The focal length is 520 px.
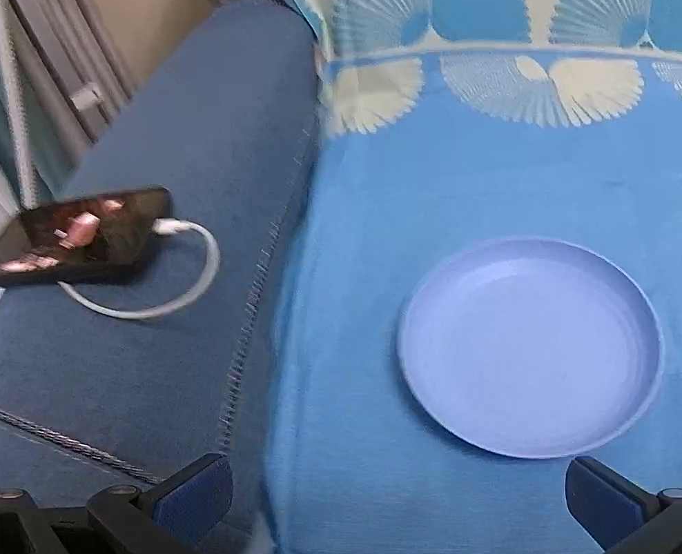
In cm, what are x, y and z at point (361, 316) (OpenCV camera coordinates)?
(1.7, 3.3, 43.6)

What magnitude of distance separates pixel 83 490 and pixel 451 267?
0.321 metres

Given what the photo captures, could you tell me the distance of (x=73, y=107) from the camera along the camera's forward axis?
30.35 inches

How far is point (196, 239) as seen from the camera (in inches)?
13.64

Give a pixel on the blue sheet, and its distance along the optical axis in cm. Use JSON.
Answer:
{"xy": [487, 179], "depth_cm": 52.0}

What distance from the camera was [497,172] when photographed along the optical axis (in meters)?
0.523

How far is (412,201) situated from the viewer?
522 mm

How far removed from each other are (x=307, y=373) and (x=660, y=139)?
473 millimetres

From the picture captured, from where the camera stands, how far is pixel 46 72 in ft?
2.328

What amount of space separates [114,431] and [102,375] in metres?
0.035

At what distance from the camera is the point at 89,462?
247 millimetres

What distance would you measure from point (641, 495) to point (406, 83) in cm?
65.0

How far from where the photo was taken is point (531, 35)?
0.615 m

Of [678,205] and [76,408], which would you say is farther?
[678,205]

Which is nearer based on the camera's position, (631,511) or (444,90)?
(631,511)

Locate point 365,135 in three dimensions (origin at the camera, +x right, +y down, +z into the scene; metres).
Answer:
(0.027, -0.176, 0.621)

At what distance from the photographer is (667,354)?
1.105 ft
